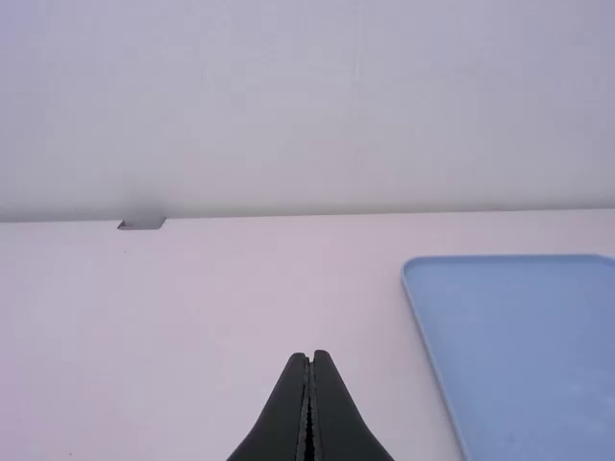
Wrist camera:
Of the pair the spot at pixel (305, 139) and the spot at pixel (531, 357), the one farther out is the spot at pixel (305, 139).
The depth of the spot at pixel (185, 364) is 33.9 centimetres.
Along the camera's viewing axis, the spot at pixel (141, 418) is 29.4 centimetres out.
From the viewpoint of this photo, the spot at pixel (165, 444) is 27.6 centimetres away.
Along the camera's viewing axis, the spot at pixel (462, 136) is 54.9 centimetres out.
